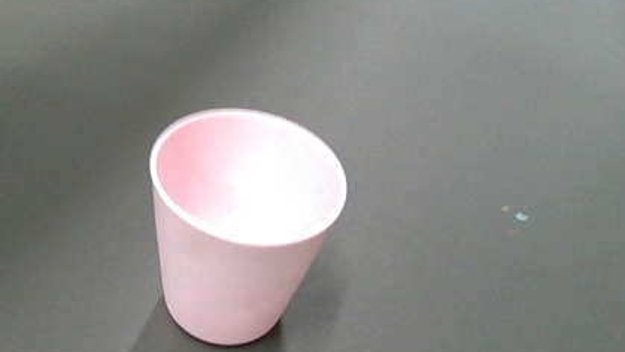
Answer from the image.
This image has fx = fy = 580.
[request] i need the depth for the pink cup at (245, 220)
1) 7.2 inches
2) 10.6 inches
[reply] 2)
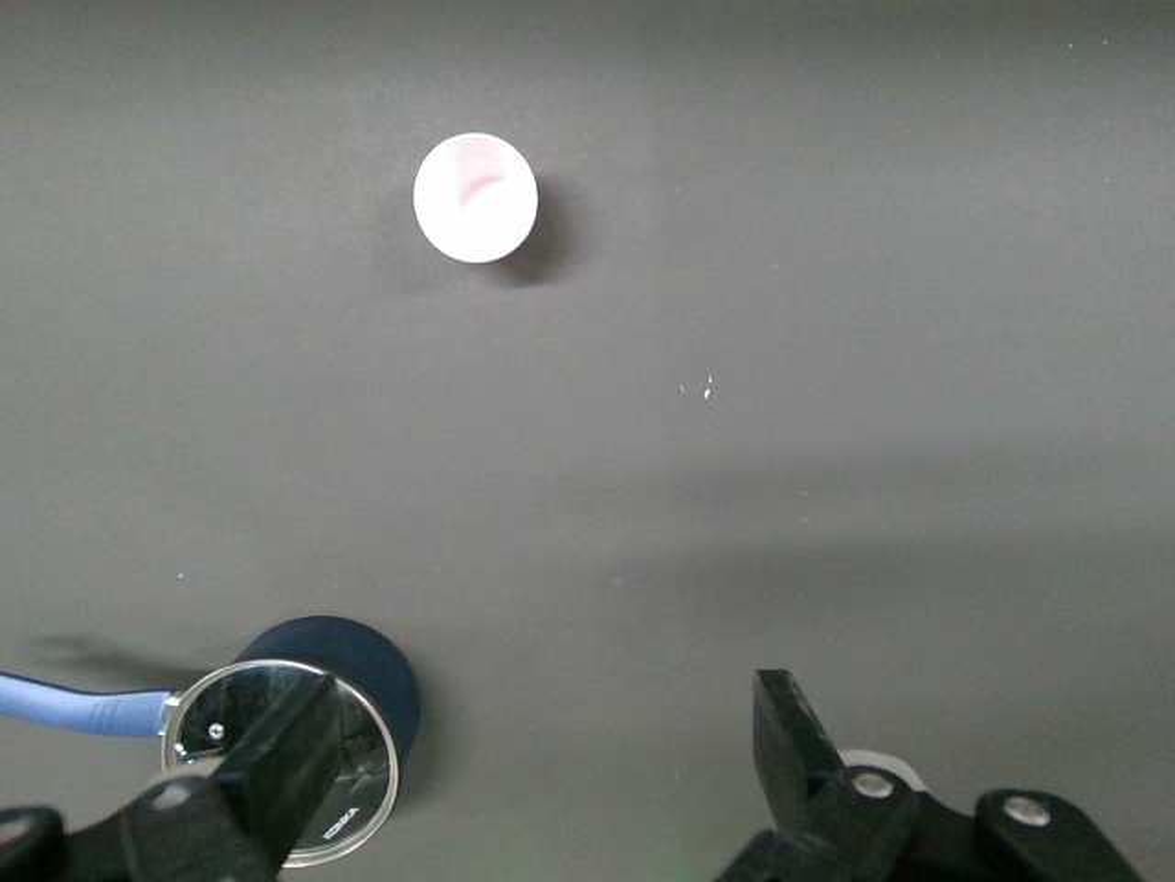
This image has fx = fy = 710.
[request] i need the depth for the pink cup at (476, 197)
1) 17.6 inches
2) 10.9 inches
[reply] 1)
